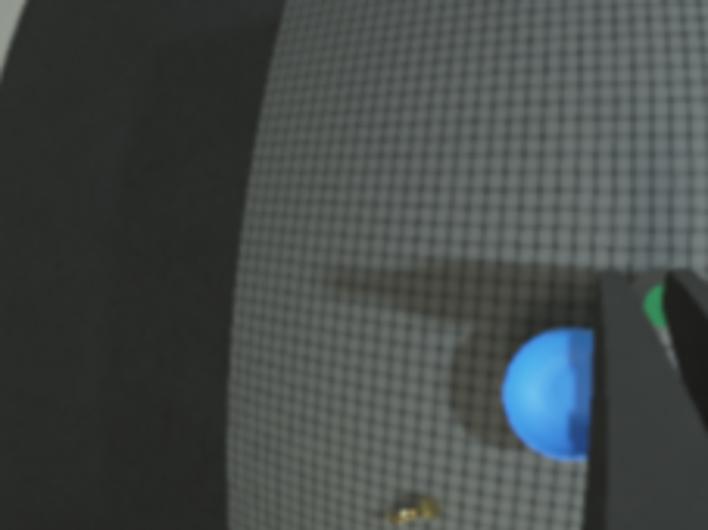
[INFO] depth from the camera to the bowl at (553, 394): 53.3 centimetres
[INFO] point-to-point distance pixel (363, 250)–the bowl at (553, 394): 29.4 centimetres
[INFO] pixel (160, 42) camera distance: 215.8 centimetres
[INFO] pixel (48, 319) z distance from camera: 249.1 centimetres
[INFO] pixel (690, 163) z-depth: 46.6 centimetres
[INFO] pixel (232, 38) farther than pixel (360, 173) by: 118.9 centimetres
